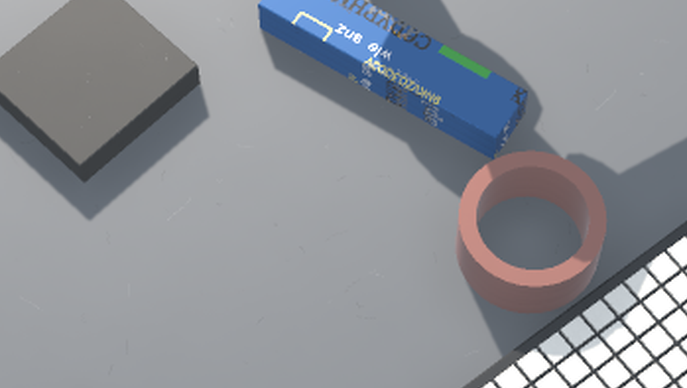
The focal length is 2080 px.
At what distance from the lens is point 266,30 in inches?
59.00

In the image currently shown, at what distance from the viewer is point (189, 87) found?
58.07 inches

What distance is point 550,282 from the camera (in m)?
1.37

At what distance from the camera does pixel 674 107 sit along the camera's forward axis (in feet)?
4.84

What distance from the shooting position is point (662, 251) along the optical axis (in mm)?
1412

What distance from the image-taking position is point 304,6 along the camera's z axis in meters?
1.47

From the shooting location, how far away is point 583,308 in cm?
139.4

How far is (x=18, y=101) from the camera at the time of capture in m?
1.45

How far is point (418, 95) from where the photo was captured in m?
1.44

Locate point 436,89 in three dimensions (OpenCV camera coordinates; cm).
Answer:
(6.4, -7.2, 144.1)
